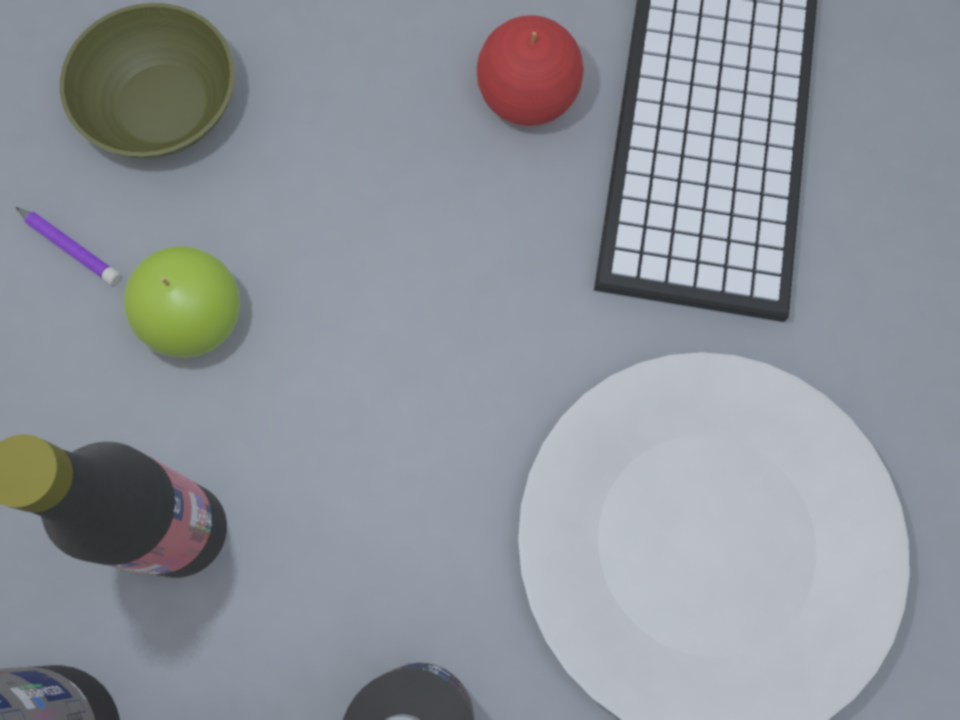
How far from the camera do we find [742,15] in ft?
2.32

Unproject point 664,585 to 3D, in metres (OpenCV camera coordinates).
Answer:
(0.115, 0.140, 0.611)

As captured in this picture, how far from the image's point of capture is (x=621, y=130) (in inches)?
26.97

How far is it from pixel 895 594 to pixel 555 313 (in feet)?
0.90

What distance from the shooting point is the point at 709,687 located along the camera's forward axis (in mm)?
589

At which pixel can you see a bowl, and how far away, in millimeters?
[147, 80], 702 millimeters

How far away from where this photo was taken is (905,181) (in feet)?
2.27

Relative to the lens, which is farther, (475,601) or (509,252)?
(509,252)

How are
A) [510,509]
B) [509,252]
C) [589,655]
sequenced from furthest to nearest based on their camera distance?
1. [509,252]
2. [510,509]
3. [589,655]

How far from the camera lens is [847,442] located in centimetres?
62.2

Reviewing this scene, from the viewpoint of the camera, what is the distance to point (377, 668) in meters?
0.60

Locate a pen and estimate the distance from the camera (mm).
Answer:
(70, 246), 661 mm

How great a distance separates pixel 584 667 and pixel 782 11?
1.576ft

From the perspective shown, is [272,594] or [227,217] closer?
[272,594]

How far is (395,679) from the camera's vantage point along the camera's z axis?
474mm

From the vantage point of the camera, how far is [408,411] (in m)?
0.64

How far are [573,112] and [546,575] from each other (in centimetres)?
32.8

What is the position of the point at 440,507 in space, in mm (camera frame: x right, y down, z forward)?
(-25, 94, 626)

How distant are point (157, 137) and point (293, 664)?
37.2cm
